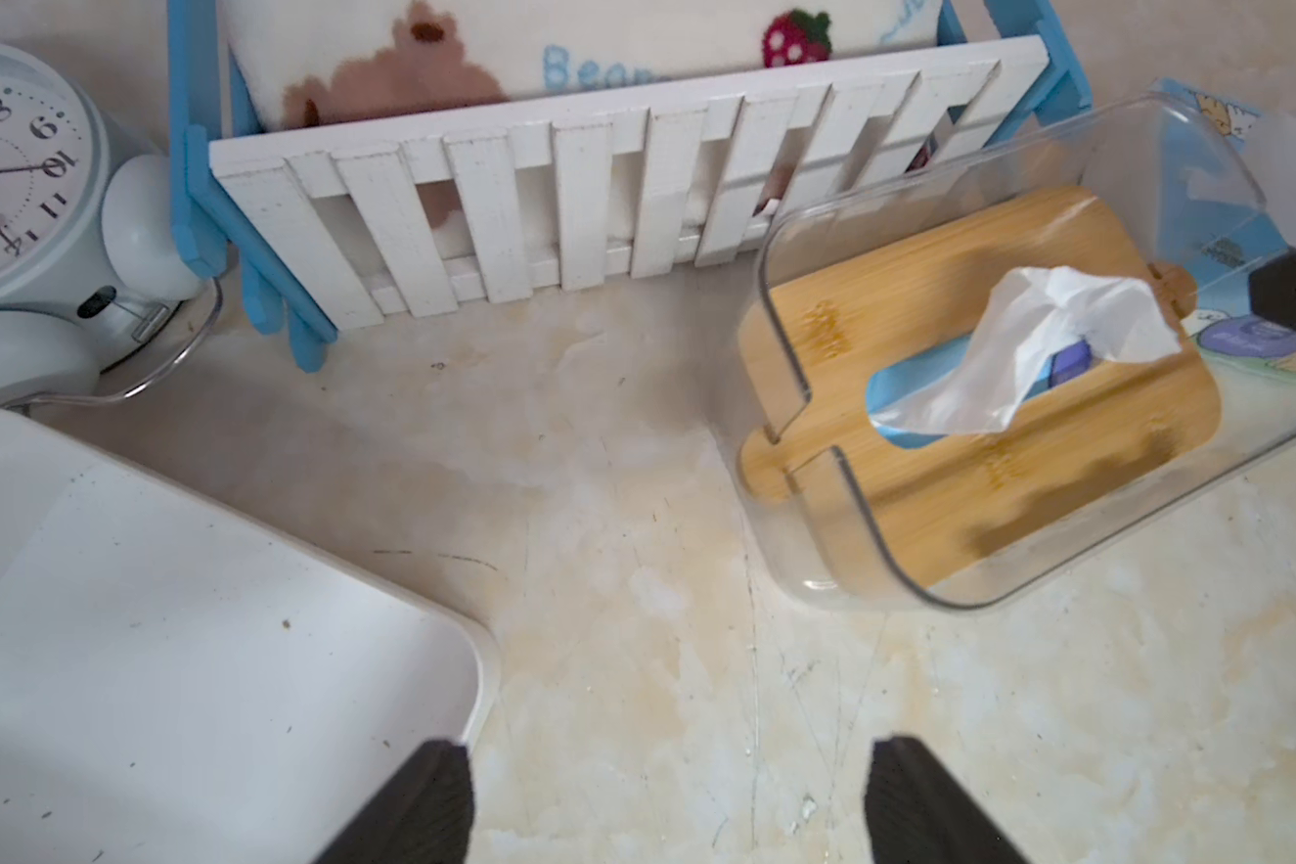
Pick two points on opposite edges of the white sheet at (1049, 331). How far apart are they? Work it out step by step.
True size ≈ 9.7 cm
Edges: (887, 405), (1151, 286)
Apparent size = sqrt((1151 - 887)^2 + (405 - 286)^2) = 290 px
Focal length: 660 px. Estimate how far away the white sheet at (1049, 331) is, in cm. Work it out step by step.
Distance from the camera = focal length * true size / apparent size = 660 * 9.7 / 290 = 22.1 cm
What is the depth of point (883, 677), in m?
0.265
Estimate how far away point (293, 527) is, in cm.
25.2
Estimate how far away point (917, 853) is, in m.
0.079
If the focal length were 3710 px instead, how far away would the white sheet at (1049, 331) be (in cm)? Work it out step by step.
Distance from the camera = focal length * true size / apparent size = 3710 * 9.7 / 290 = 124.1 cm
